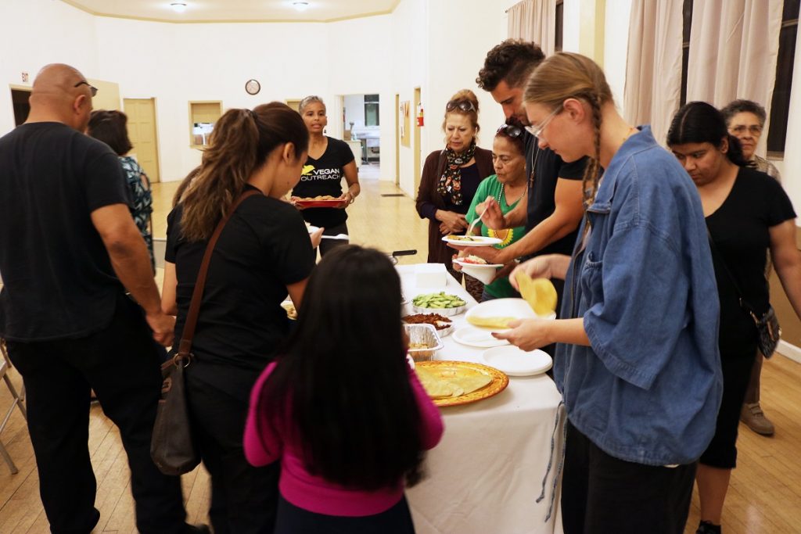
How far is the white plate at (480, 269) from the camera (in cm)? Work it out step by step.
Edges: (452, 259), (501, 267)
Physical span ≈ 19.7 cm
Span in the image = √((501 − 452)² + (267 − 259)²) = 50 px
Focal length ≈ 620 px
Distance from the camera = focal length × physical span ÷ span in the image = 620 × 19.7 ÷ 50 = 244.3 cm
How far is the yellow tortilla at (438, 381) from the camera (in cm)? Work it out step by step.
Edges: (415, 370), (463, 391)
Physical span ≈ 15.2 cm
Span in the image = √((463 − 415)² + (391 − 370)²) = 52 px
Distance from the camera = focal length × physical span ÷ span in the image = 620 × 15.2 ÷ 52 = 181.2 cm
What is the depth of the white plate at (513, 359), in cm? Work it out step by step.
Edges: (481, 355), (551, 367)
Physical span ≈ 23.0 cm
Span in the image = √((551 − 481)² + (367 − 355)²) = 71 px
Distance from the camera = focal length × physical span ÷ span in the image = 620 × 23.0 ÷ 71 = 200.8 cm
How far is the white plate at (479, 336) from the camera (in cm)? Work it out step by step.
Edges: (453, 331), (504, 345)
Physical span ≈ 19.1 cm
Span in the image = √((504 − 453)² + (345 − 331)²) = 53 px
Distance from the camera = focal length × physical span ÷ span in the image = 620 × 19.1 ÷ 53 = 223.4 cm
